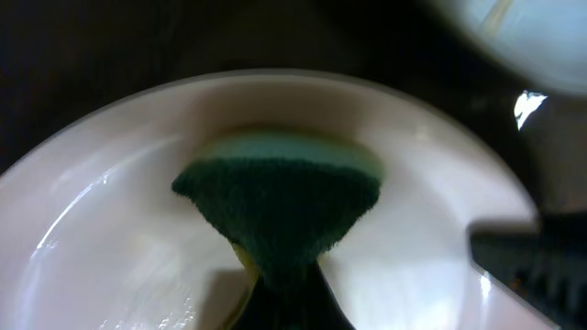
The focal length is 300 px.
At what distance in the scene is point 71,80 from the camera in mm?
84

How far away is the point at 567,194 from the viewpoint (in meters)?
0.117

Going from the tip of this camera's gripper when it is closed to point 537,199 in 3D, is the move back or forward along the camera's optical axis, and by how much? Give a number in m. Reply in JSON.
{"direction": "forward", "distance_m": 0.021}

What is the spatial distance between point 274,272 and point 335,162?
0.033 metres

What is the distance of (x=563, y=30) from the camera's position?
100 millimetres

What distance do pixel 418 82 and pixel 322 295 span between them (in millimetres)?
74

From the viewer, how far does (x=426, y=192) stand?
97 millimetres

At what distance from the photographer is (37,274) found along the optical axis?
0.091 m

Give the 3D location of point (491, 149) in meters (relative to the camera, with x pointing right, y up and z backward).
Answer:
(0.072, 0.006, -0.108)

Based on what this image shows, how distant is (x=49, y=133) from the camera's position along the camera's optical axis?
8.6 centimetres

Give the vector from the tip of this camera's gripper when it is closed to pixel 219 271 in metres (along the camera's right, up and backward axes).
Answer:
(-0.025, -0.003, -0.007)

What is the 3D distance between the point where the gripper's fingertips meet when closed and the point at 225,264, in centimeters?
2.4

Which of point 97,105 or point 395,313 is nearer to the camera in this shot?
point 97,105

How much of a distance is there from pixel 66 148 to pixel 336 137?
0.075 metres

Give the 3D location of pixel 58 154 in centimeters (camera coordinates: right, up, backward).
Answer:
(-6.5, 0.3, -8.1)

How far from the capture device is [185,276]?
101 mm

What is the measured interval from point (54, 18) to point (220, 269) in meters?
0.089

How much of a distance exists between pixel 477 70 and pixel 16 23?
139 mm

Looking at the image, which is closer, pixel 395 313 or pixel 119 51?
pixel 119 51

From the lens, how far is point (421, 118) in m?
0.085

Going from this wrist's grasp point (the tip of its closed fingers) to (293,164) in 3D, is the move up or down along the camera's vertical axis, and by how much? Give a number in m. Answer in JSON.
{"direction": "up", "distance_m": 0.034}

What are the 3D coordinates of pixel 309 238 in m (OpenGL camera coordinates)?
(0.004, -0.019, -0.078)

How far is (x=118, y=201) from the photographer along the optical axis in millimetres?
90

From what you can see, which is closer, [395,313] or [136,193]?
[136,193]

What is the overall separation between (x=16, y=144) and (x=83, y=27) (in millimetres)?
39
